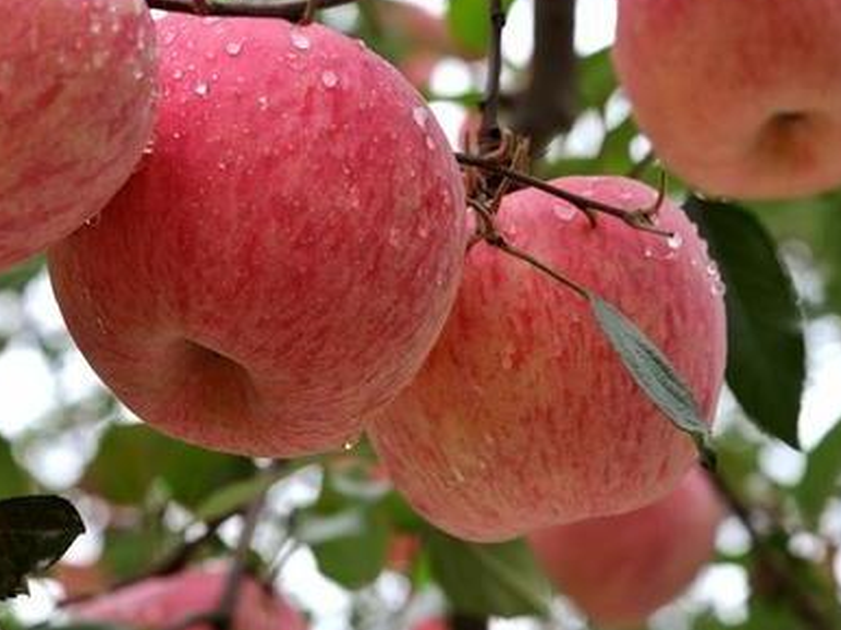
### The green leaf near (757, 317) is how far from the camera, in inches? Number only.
28

